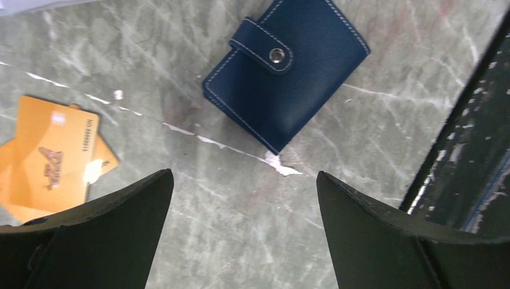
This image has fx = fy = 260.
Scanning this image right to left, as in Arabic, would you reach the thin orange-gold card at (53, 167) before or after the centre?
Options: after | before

after

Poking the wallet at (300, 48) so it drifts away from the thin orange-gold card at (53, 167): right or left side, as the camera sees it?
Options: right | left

left

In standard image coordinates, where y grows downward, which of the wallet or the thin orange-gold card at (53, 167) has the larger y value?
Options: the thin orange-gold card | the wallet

the thin orange-gold card

